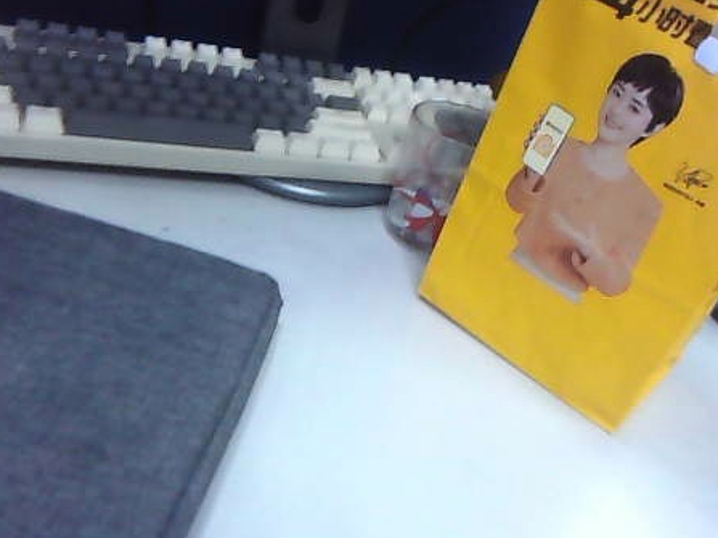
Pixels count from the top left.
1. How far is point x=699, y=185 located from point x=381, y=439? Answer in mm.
197 mm
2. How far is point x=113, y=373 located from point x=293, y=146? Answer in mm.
250 mm
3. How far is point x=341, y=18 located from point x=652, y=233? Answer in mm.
368 mm
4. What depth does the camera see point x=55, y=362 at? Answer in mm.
326 mm
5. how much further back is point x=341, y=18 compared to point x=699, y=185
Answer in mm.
288 mm
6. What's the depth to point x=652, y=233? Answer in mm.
359 mm
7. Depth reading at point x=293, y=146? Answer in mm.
530 mm
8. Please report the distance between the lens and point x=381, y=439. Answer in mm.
362 mm
